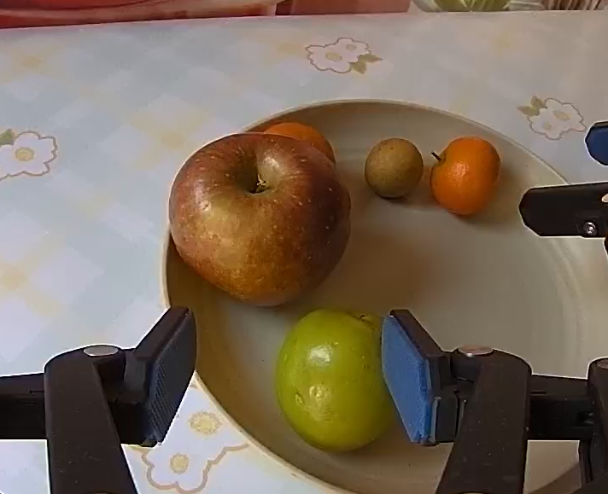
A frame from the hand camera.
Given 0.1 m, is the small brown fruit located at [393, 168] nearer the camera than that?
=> no
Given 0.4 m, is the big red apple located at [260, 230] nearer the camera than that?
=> yes
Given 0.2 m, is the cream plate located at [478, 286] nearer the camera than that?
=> no
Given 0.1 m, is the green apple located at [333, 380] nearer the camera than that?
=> no
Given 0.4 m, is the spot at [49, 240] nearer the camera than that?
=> yes
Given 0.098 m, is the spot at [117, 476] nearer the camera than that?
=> yes
